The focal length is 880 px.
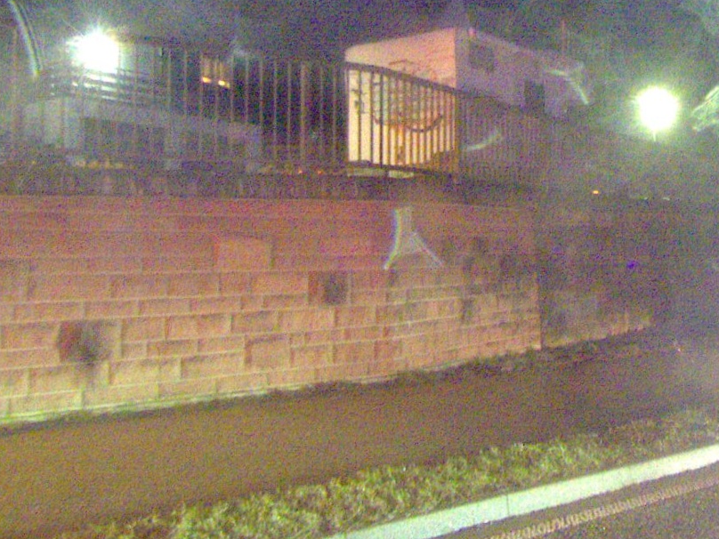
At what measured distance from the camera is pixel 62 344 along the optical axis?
658cm

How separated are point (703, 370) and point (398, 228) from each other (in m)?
3.33

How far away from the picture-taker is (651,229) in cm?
1372

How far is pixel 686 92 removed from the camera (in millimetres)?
62060

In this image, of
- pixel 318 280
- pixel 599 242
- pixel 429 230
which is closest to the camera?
pixel 318 280

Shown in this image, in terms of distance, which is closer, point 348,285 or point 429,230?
point 348,285

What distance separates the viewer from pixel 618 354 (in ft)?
31.0

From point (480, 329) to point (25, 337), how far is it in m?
4.57

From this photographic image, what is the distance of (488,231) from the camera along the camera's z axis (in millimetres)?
9576

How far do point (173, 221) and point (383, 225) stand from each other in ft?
6.34

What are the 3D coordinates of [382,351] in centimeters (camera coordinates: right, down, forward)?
(22, 71, 801)

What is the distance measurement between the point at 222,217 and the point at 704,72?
209 ft

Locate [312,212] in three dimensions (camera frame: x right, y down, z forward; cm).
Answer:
(-38, -48, 763)

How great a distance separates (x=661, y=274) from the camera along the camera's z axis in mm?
13901

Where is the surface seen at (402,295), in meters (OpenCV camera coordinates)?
(0.41, 0.23, 8.14)

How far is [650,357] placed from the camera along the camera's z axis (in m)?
9.30

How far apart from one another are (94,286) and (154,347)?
62cm

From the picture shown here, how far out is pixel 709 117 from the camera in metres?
61.2

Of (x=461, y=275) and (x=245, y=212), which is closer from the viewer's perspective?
(x=245, y=212)

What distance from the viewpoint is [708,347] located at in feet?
33.0

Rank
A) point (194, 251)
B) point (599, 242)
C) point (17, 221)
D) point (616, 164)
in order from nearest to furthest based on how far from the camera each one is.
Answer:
point (17, 221), point (194, 251), point (599, 242), point (616, 164)

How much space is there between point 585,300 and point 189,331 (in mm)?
6213
